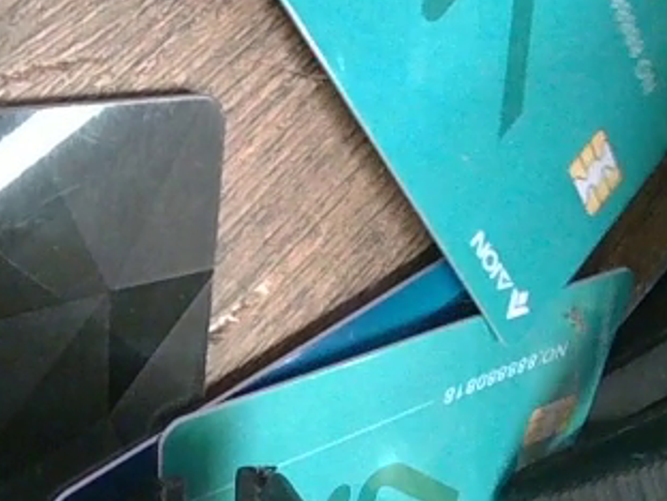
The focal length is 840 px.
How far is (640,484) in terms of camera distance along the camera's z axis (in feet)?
0.453

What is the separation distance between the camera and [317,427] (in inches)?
4.23

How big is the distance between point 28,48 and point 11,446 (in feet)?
0.127

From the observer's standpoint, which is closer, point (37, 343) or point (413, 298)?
point (37, 343)

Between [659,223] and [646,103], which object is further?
[659,223]

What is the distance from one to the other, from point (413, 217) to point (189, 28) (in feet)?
0.143

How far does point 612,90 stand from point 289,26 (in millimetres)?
56

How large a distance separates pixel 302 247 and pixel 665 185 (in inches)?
3.29

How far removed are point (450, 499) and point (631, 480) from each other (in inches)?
1.10

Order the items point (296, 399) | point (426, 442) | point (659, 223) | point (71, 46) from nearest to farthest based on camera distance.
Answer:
point (71, 46) < point (296, 399) < point (426, 442) < point (659, 223)

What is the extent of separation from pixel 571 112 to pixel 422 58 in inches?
1.17

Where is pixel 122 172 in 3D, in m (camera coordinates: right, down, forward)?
(-0.020, -0.007, 0.078)

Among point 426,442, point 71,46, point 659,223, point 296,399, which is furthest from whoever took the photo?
point 659,223

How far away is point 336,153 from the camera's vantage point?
0.319 ft

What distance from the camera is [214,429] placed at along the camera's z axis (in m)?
0.097

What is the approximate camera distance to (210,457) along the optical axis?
9.7 cm

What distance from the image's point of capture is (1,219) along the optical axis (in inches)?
2.80

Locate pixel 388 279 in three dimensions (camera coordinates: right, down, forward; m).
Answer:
(0.007, 0.004, 0.112)

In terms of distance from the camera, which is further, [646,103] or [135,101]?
[646,103]

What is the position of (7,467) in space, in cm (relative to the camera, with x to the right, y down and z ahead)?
(-3.2, 2.2, 8.0)

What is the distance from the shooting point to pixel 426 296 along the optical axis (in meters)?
0.115

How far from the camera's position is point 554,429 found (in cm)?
15.4

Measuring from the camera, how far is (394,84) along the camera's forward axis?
0.097m
